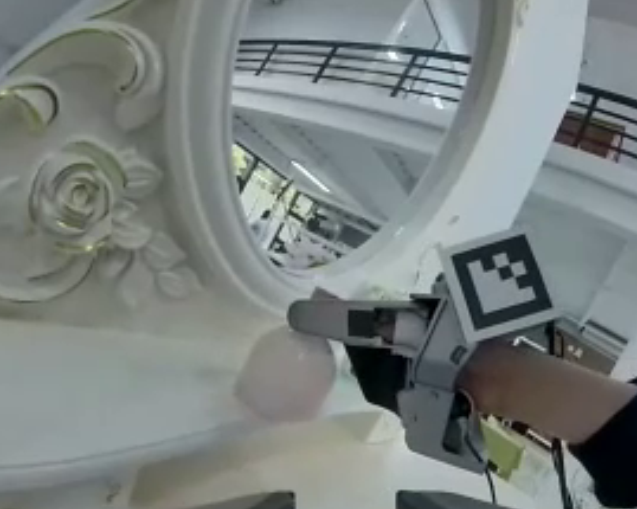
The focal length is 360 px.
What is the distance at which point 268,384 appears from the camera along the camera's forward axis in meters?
0.263

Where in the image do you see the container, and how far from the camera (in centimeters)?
[282,382], 26.2 centimeters

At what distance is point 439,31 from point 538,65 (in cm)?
415.4

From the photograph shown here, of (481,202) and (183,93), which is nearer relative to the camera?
(183,93)

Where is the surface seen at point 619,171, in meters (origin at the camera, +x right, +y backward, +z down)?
(2.337, -2.278, -0.754)

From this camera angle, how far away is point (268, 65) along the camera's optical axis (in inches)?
206.75

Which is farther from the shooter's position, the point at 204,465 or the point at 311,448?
the point at 311,448

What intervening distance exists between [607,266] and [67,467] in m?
3.981

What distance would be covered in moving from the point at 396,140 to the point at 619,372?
2.935 m

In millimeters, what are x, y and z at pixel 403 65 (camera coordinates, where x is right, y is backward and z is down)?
(969, -4083, -2312)

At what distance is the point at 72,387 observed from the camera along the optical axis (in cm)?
18.5

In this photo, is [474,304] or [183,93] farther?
[183,93]

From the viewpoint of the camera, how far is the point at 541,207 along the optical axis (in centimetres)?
288.3

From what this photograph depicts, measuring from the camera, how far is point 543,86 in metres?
0.741

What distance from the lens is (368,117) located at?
3.890 metres

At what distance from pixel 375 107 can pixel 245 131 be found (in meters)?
2.672

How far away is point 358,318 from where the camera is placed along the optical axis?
0.784 feet

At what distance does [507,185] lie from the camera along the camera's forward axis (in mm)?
822
